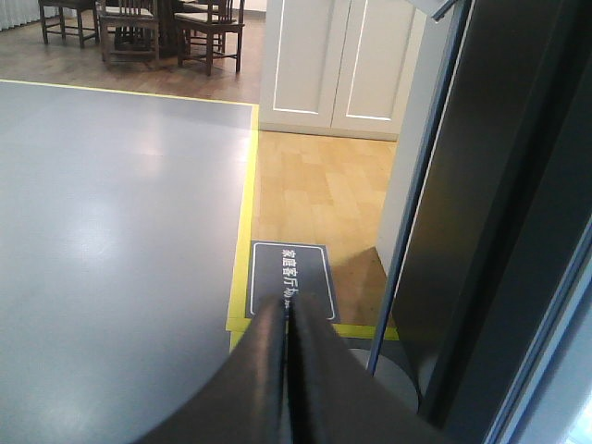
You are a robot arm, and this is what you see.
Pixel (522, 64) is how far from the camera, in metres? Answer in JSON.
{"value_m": 0.84}

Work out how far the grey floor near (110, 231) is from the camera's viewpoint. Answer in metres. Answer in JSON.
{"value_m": 1.81}

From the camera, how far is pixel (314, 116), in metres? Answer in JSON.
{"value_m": 3.08}

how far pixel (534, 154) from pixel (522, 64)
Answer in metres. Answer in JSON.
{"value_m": 0.59}

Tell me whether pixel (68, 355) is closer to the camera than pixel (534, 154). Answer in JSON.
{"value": false}

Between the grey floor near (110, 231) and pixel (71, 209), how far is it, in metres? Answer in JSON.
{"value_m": 0.26}

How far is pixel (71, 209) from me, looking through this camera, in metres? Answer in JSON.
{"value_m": 1.94}

